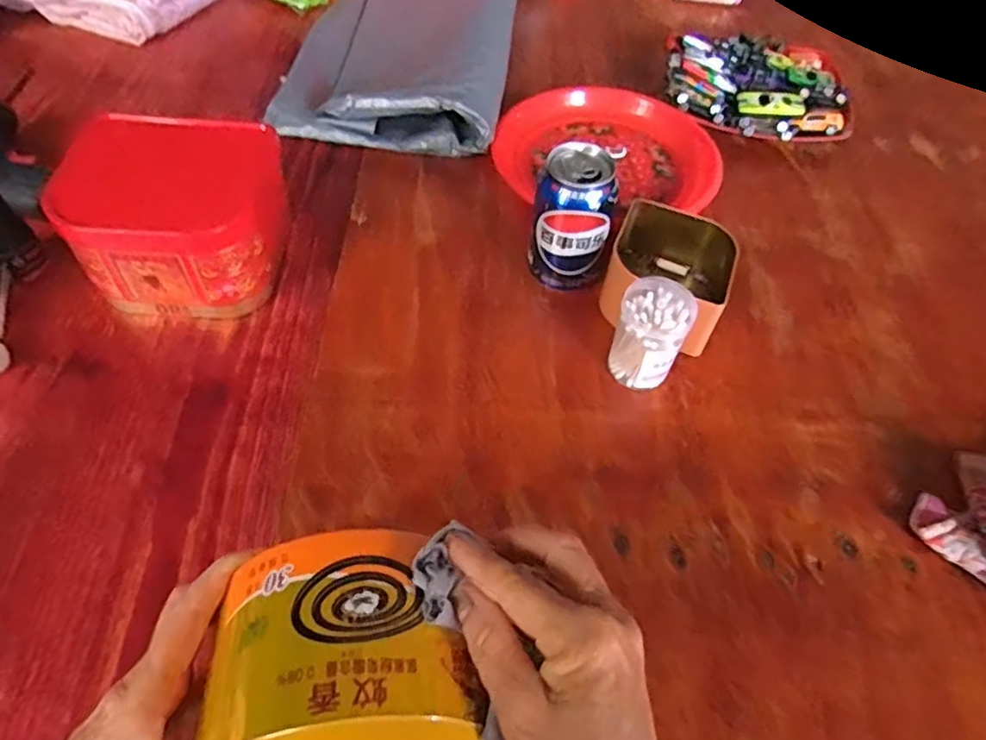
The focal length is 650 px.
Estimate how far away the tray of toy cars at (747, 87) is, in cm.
73.7
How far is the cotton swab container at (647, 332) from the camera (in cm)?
49.5
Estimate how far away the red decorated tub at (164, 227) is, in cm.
52.2
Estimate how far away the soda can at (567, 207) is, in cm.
53.5
